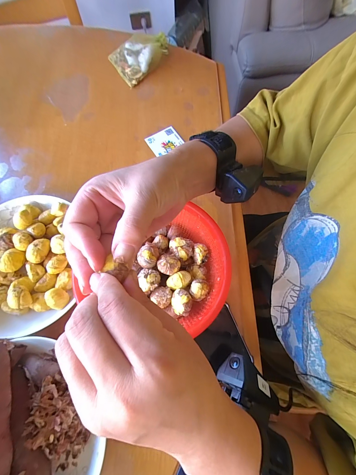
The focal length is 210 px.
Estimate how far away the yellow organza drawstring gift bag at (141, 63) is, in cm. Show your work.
Opposite edges: (118, 72), (164, 34)
Actual span ≈ 11.6 cm
Span in pixels = √((164 - 118)² + (72 - 34)²) = 60 px
Distance = focal length · actual span / span in pixels = 210 · 11.6 / 60 = 40.6 cm
